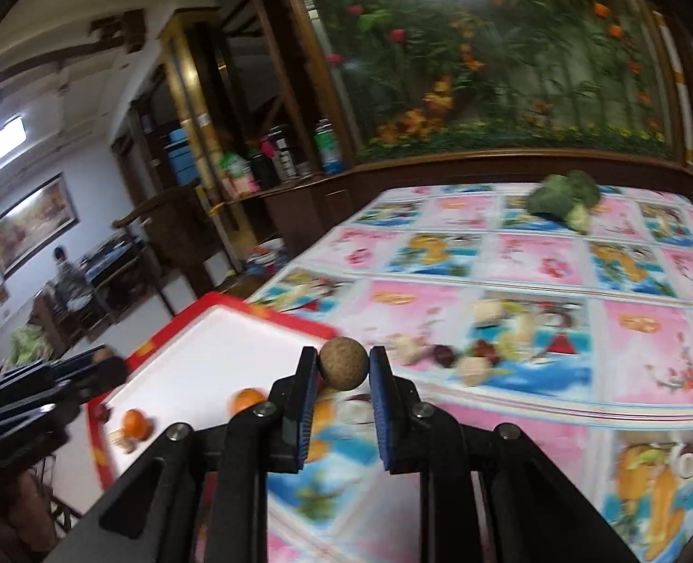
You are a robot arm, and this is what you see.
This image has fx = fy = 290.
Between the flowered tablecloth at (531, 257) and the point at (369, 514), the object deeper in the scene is the flowered tablecloth at (531, 257).
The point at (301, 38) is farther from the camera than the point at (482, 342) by 92 centimeters.
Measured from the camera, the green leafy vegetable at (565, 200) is 33 centimeters away.
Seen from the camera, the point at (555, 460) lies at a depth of 12 centimeters.
